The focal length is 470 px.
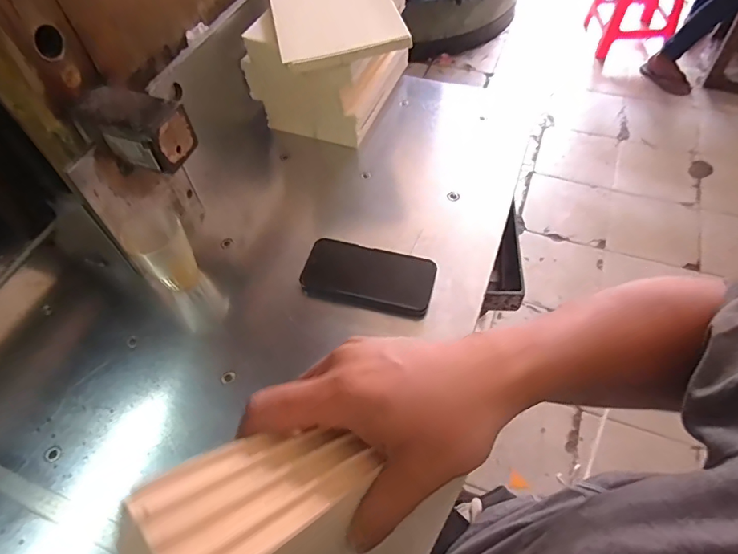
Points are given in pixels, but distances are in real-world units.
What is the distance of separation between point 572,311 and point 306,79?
0.51m

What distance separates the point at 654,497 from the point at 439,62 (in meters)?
2.09

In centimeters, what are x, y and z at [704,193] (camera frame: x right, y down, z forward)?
(113.0, -27.9, 157.9)

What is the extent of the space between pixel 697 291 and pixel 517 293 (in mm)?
423

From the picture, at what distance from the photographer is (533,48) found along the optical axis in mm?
2039

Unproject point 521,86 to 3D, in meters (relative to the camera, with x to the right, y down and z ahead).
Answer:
(0.623, -0.781, 1.923)

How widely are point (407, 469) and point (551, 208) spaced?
1523 mm

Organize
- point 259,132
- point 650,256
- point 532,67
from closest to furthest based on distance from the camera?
point 259,132
point 650,256
point 532,67

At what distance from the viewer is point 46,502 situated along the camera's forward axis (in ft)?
1.55

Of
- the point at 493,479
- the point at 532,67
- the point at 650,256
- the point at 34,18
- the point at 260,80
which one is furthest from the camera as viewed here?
the point at 532,67

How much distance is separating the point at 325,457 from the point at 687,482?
16.3 cm

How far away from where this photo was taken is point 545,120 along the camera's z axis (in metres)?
1.84

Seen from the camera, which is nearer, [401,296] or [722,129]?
[401,296]

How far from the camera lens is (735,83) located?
170.0cm

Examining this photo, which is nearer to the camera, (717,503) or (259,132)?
(717,503)

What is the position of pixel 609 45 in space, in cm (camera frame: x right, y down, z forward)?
(100.5, -96.8, 196.2)

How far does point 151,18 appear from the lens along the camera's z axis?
564mm

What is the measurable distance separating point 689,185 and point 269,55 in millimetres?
1568

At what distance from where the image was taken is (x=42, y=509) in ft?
1.53

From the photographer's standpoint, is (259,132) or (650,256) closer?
(259,132)

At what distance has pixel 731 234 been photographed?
57.52 inches

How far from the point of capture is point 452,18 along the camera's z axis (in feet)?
6.31

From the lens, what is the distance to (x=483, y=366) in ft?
0.83
